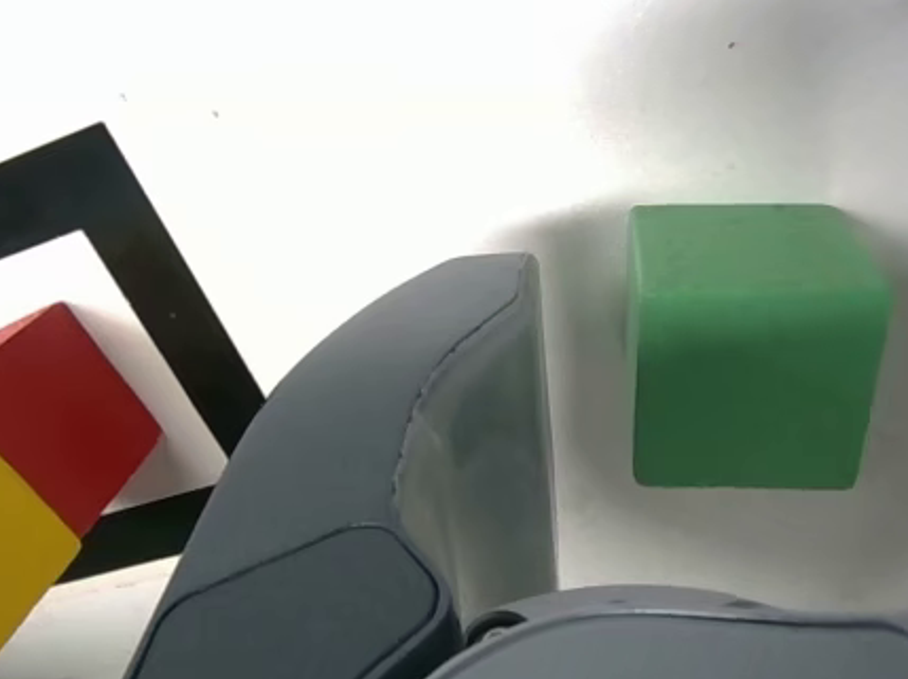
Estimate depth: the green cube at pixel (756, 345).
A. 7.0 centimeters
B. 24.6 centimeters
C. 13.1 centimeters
C
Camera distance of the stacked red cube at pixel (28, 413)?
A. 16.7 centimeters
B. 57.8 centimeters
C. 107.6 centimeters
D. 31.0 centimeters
A
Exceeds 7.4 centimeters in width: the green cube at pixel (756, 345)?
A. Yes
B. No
B
